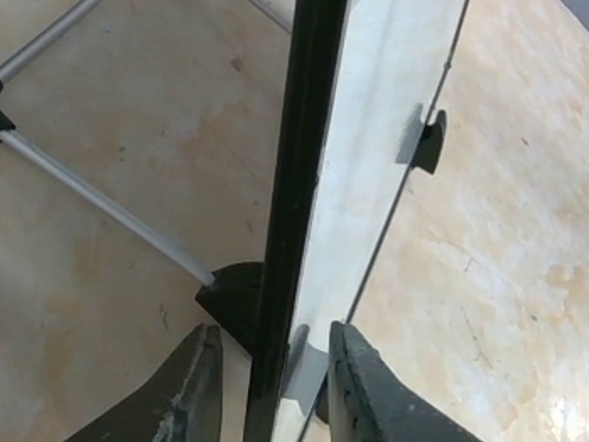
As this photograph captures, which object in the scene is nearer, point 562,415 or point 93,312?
point 93,312

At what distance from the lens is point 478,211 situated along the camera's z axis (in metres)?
0.414

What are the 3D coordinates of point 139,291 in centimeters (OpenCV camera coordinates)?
(-5.1, 2.3, 23.8)

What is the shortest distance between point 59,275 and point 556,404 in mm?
263

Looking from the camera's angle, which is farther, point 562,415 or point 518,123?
point 518,123

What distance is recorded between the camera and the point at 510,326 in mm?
377

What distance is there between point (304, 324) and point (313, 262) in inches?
0.73

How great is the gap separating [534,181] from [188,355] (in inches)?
15.75

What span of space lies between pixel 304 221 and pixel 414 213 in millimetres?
272

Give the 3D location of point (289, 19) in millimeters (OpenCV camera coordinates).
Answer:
(-3, -103, 378)

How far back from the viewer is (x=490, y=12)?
57.6 centimetres

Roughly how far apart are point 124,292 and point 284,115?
0.157m

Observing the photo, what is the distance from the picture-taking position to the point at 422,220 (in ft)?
1.215

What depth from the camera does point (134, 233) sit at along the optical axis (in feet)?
0.816

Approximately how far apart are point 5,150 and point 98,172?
0.106 feet

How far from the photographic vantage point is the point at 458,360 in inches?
13.17

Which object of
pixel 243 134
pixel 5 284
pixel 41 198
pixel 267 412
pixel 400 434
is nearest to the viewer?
pixel 400 434

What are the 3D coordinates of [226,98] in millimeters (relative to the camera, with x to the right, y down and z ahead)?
(-29, -53, 316)

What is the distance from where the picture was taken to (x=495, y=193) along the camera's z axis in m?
0.436

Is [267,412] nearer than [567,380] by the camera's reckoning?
Yes

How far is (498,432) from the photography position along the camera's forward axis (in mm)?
327

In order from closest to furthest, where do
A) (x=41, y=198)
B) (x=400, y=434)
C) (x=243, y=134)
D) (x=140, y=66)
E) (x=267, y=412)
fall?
(x=400, y=434) < (x=267, y=412) < (x=41, y=198) < (x=140, y=66) < (x=243, y=134)

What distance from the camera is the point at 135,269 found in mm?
242
